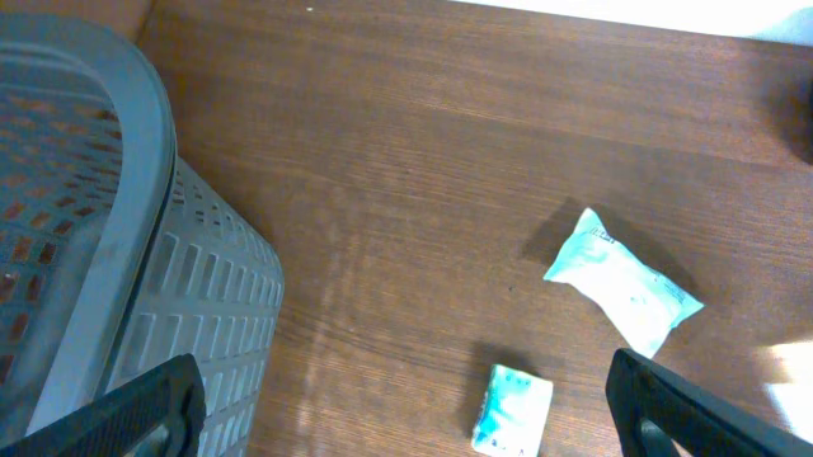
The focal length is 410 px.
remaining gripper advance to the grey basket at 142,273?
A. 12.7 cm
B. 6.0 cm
B.
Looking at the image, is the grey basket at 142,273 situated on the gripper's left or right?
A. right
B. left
B.
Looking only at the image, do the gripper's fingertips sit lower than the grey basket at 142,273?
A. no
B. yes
B.
